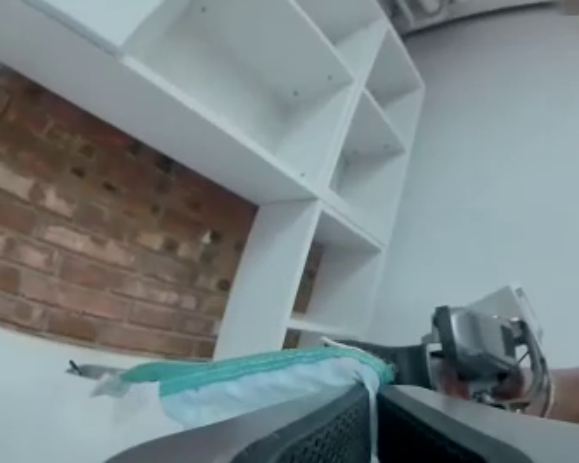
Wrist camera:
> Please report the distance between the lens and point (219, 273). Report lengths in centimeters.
74.5 cm.
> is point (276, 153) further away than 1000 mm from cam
No.
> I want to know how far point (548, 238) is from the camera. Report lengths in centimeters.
52.2 cm.
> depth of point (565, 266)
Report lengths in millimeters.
461 mm.
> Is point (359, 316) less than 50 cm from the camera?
No.
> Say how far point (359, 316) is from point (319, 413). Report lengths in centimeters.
63.3 cm.
